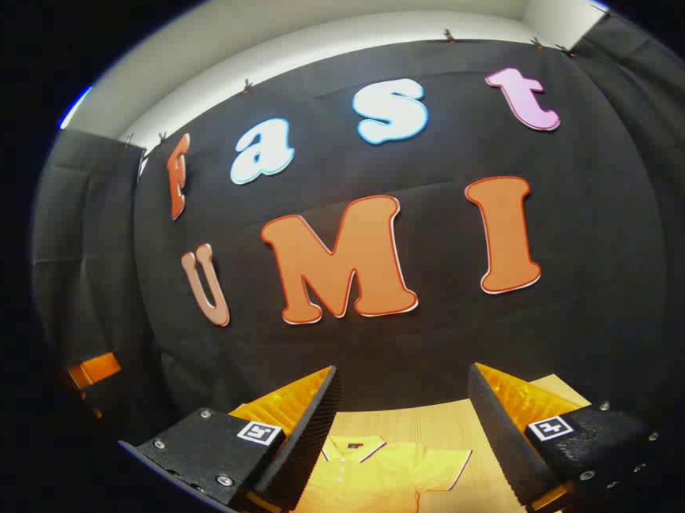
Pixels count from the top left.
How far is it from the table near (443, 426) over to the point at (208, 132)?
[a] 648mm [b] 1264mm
b
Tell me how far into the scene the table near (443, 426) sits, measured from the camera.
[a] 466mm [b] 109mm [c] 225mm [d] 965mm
a
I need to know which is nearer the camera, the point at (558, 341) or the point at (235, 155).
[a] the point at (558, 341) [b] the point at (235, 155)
a
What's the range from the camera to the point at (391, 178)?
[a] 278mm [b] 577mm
b
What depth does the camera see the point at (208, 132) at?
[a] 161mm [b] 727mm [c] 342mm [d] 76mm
b
